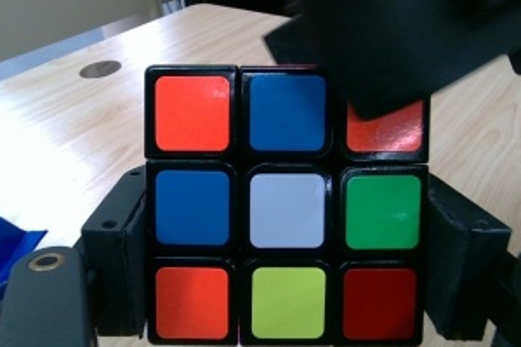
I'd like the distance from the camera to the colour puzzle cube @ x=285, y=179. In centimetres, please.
Approximately 8 centimeters
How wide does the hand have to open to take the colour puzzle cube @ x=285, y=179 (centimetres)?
Approximately 6 centimeters
